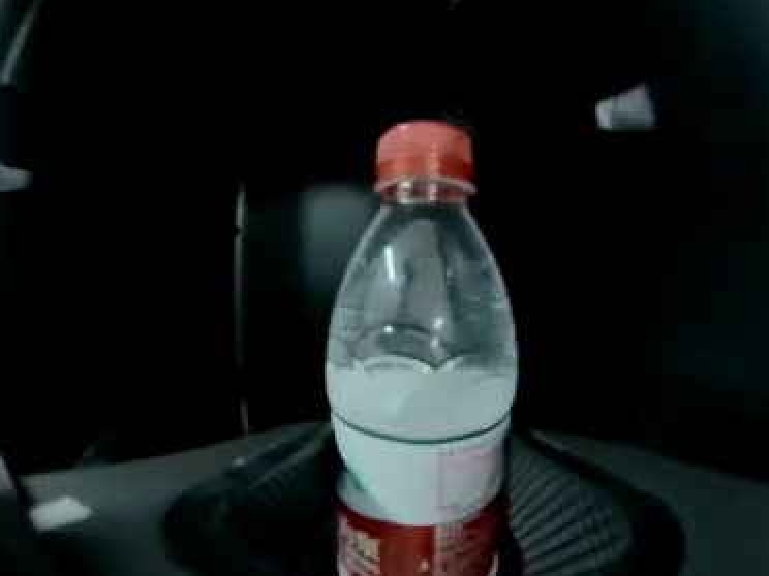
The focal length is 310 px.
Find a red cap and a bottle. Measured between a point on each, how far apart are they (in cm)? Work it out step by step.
Red cap: pixel (410, 149), depth ≈ 8.9 cm
Bottle: pixel (420, 347), depth ≈ 7.6 cm
Offset across the image ≈ 5.6 cm
Depth offset = 8.9 - 7.6 = 1.3 cm
Distance = sqrt(offset across the image^2 + depth offset^2) = sqrt(5.6^2 + 1.3^2) = 5.7 cm
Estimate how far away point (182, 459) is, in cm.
4.9
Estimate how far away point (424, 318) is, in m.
0.08
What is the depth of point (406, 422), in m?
0.07
